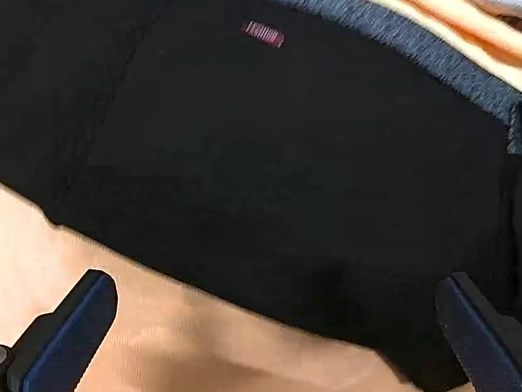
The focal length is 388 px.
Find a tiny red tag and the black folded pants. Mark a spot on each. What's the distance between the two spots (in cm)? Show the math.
Tiny red tag: pixel (264, 36), depth ≈ 21.1 cm
Black folded pants: pixel (272, 160), depth ≈ 20.1 cm
Gap in the image plane ≈ 7.0 cm
Depth gap = 21.1 - 20.1 = 1.0 cm
Total distance = √(gap in the image plane² + depth gap²) = √(7.0² + 1.0²) = 7.1 cm
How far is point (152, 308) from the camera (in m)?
0.18
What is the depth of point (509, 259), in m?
0.20
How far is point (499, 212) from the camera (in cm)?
21.3
